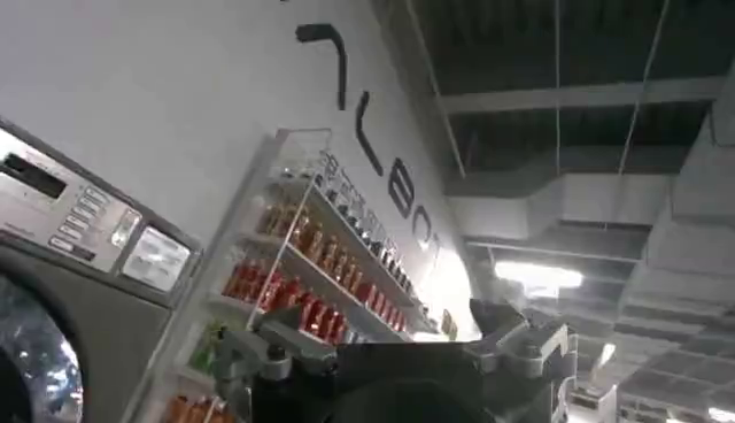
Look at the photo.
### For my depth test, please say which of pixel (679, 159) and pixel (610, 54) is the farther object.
pixel (679, 159)

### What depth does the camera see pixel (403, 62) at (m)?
~3.67 m

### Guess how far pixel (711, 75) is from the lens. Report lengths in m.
~3.06 m

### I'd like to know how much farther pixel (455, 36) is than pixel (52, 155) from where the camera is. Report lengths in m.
~3.64 m

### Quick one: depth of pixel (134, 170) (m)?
~1.39 m

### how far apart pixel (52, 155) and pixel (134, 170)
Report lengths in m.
~1.06 m

